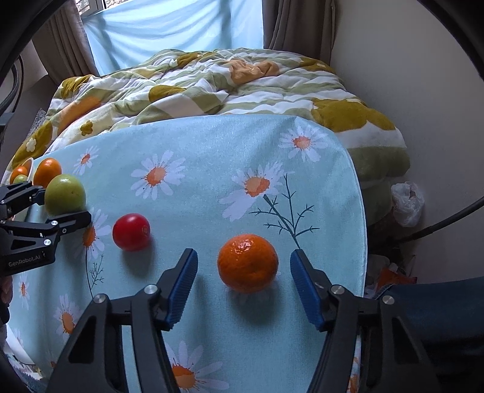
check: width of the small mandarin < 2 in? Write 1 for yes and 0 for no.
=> 1
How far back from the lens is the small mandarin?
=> 4 in.
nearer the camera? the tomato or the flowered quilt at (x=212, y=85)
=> The tomato.
